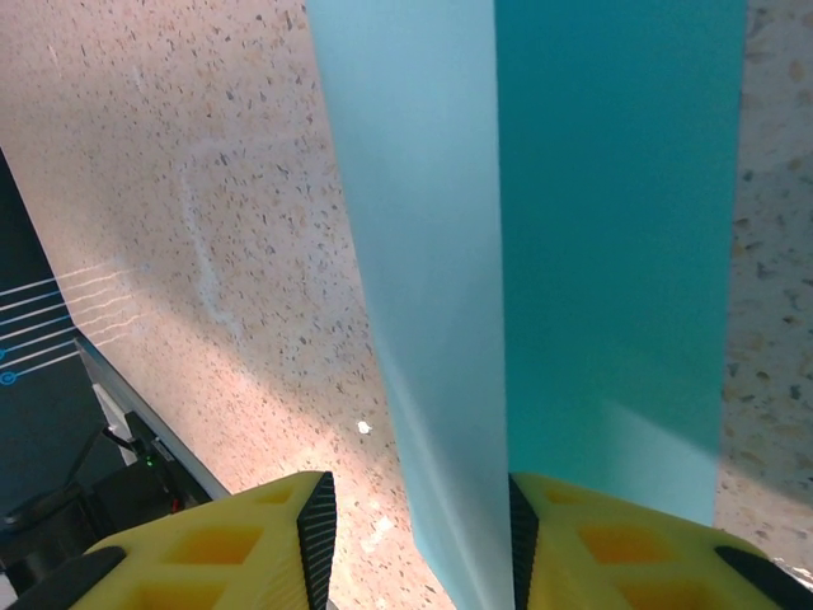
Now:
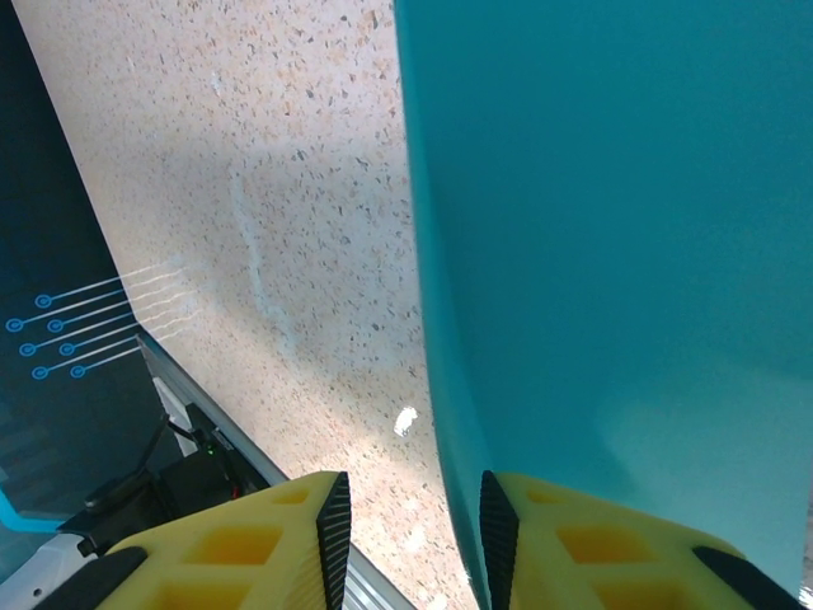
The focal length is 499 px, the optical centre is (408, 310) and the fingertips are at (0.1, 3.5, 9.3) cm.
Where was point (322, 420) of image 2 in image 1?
[256, 433]
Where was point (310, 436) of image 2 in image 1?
[246, 449]
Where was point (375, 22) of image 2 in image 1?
[289, 23]
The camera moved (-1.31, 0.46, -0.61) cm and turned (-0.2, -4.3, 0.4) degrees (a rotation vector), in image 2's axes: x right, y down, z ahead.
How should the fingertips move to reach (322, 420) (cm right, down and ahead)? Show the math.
Same point in image 1: (256, 433)
Lens distortion: small
Without the rotation = (256, 433) rotated by (0.2, 4.3, -0.4) degrees = (297, 430)
Parallax in x = 297 - 322 = -25 px
Pixels from centre = 297 - 408 = -111 px
Depth = (focal length * move right - pixels from centre * move ahead) / parallax = (499 * (-1.31) - (-111) * (-0.61)) / (-25) = (-653.69 - 67.71) / (-25) = -721.4 / (-25) = 28.9 cm
Right of the camera = (x - centre x) * depth / focal length = (322 - 408) * 28.9 / 499 = -5.0 cm
Down from the camera = (y - centre y) * depth / focal length = (420 - 310) * 28.9 / 499 = 6.4 cm
From the fingertips = (right, down, depth) - fingertips = (-5.0, 6.4, 28.9) - (0.1, 3.5, 9.3) = (-5.1, 2.9, 19.6) cm
Would the fingertips close on that exact spot? no
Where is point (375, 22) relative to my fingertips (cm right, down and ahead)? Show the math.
Same point in image 1: (289, 23)
Lens distortion: small
Without the rotation = (289, 23) rotated by (0.2, 4.3, -0.4) degrees = (326, 26)
Parallax in x = 326 - 375 = -49 px
Pixels from centre = 326 - 408 = -82 px
Depth = (focal length * move right - pixels from centre * move ahead) / parallax = (499 * (-1.31) - (-82) * (-0.61)) / (-49) = (-653.69 - 50.02) / (-49) = -703.71 / (-49) = 14.4 cm
Right of the camera = (x - centre x) * depth / focal length = (375 - 408) * 14.4 / 499 = -1.0 cm
Down from the camera = (y - centre y) * depth / focal length = (22 - 310) * 14.4 / 499 = -8.3 cm
From the fingertips = (right, down, depth) - fingertips = (-1.0, -8.3, 14.4) - (0.1, 3.5, 9.3) = (-1.1, -11.8, 5.1) cm
Would the fingertips close on that exact spot? no
